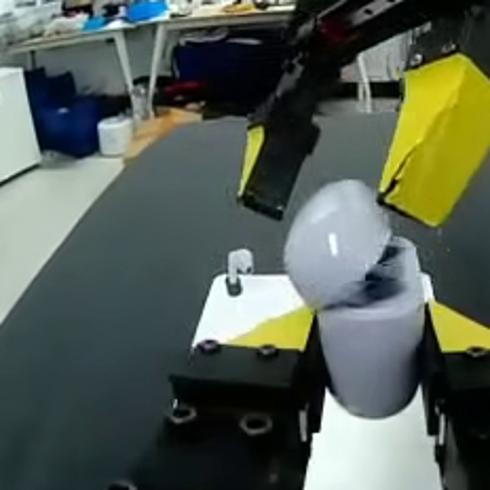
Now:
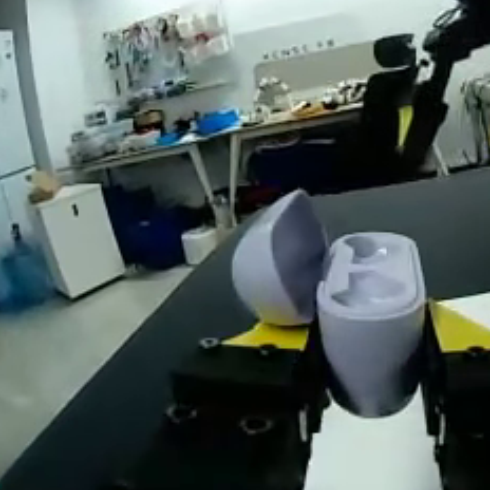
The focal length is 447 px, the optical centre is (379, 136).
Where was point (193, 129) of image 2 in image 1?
[121, 15]
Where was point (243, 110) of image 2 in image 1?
[174, 0]
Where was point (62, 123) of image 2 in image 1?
out of view
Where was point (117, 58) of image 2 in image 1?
out of view
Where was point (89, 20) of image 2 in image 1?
out of view
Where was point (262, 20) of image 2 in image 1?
out of view
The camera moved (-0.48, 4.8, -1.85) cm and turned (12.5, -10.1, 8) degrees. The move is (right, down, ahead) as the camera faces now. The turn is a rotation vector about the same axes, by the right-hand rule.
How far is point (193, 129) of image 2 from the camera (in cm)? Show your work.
In image 1: (121, 15)
Lens distortion: too large to triangulate
Estimated depth ≈ 294.6 cm
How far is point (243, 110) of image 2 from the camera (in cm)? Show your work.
In image 1: (174, 0)
Lens distortion: too large to triangulate
Estimated depth ≈ 315.7 cm
